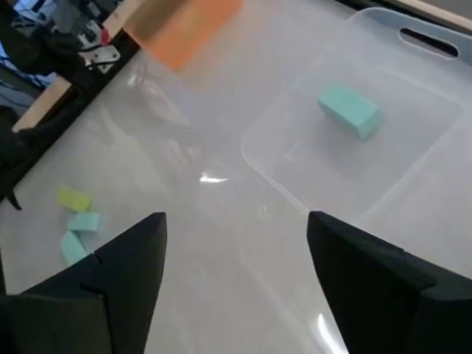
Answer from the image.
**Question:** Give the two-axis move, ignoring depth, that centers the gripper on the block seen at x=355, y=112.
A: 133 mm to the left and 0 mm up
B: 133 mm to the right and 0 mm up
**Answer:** B

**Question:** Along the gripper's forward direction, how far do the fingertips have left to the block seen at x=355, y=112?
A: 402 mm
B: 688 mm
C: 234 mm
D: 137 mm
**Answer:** C

